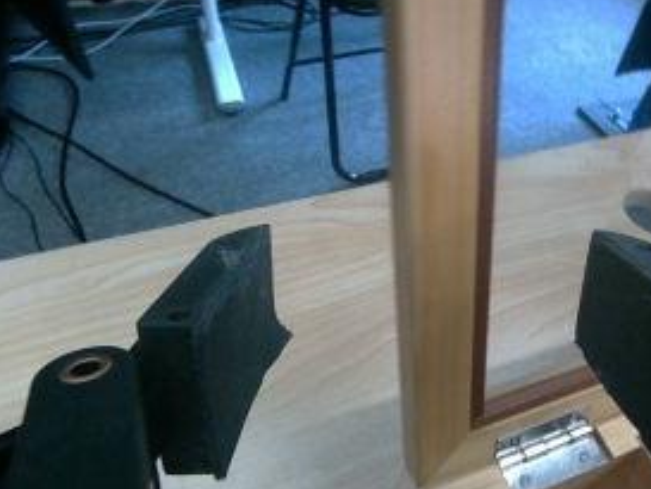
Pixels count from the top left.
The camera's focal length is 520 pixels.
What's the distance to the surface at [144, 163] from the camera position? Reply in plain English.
The surface at [144, 163] is at a depth of 129.1 cm.
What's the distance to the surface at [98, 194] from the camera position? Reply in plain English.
The surface at [98, 194] is at a depth of 122.5 cm.
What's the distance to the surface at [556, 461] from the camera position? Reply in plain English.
The surface at [556, 461] is at a depth of 16.4 cm.
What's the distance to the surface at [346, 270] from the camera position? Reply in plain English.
The surface at [346, 270] is at a depth of 31.3 cm.
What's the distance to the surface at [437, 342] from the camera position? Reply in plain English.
The surface at [437, 342] is at a depth of 13.9 cm.
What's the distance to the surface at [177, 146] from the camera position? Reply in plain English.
The surface at [177, 146] is at a depth of 133.1 cm.
